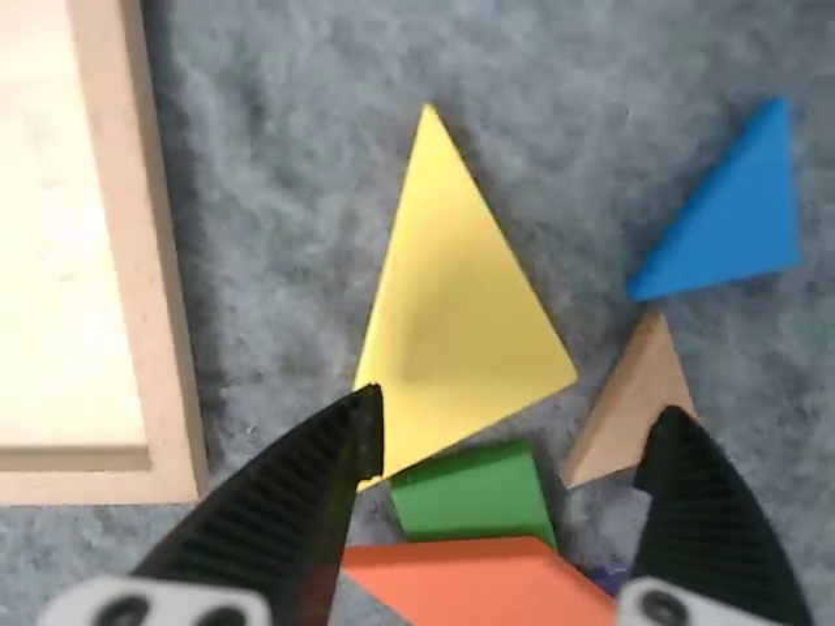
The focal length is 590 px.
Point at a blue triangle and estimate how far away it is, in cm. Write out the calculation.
Pixel: (731, 221)
Edges: (695, 189), (794, 264)
Span in pixels = sqrt((794 - 695)^2 + (264 - 189)^2) = 124 px
True span ≈ 2.5 cm
Depth = focal length * true span / span in pixels = 590 * 2.5 / 124 = 11.9 cm
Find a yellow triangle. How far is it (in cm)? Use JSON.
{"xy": [457, 299], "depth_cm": 12.9}
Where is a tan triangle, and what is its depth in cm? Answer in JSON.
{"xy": [632, 412], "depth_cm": 13.6}
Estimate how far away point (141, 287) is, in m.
0.12
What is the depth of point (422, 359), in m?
0.13
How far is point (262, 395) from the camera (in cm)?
14.4
